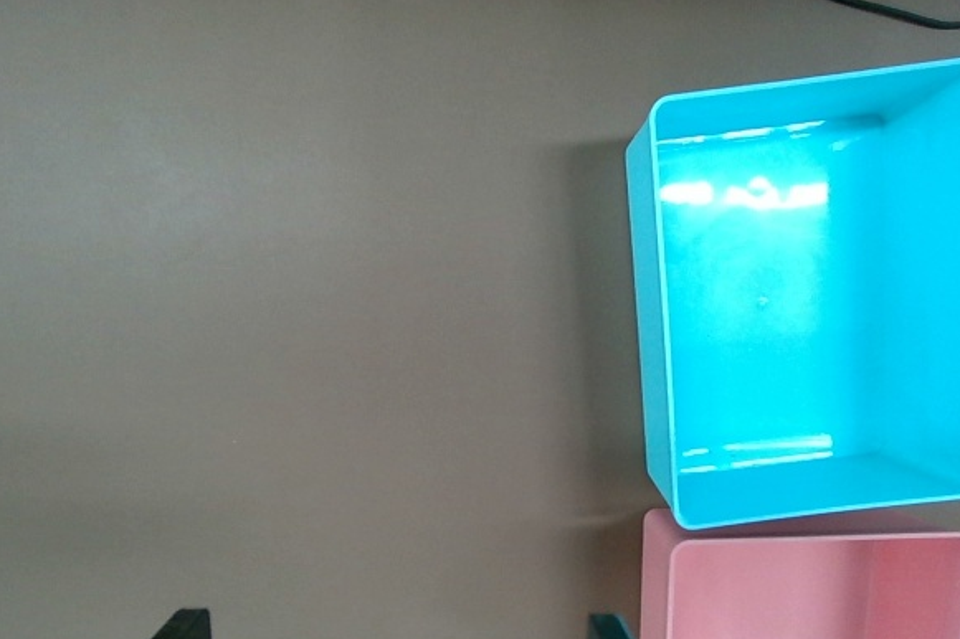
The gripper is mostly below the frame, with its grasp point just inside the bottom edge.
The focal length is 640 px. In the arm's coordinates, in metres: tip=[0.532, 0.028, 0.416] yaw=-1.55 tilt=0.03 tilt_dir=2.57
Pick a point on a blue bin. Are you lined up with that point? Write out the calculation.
Blue bin: pixel (653, 327)
Where the gripper would land: (437, 398)
Error right in the image ≈ 0.171 m
Error up in the image ≈ 0.062 m
Image right, in the arm's axes = (cos(yaw), sin(yaw)) = (cos(-1.55), sin(-1.55)) = (0.021, -1.000)
Image up, in the arm's axes = (-sin(yaw), cos(yaw)) = (1.000, 0.021)
Move = error right * image right + error up * image up = 0.171 * (0.021, -1.000) + 0.062 * (1.000, 0.021) = (0.066, -0.170) m
Goal = tip + move = (0.532, 0.028) + (0.066, -0.170) = (0.598, -0.142) m
Length of the move = sqrt(0.066^2 + (-0.170)^2) = 0.182 m
Lined up (within 0.02 m)? 0.182 >= 0.02, so no
